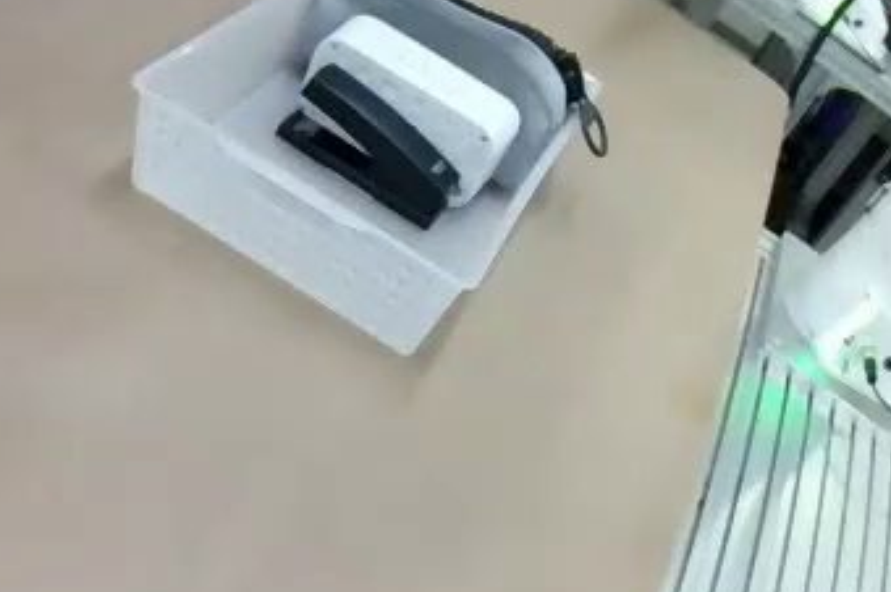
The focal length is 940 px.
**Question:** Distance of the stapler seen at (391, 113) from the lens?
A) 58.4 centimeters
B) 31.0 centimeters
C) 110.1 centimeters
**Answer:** A

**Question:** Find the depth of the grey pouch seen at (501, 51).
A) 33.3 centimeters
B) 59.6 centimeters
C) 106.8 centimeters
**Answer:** B

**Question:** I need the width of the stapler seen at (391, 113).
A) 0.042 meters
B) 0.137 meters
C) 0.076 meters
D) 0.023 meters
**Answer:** B

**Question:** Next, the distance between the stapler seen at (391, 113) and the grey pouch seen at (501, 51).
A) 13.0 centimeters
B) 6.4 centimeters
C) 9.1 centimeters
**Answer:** C

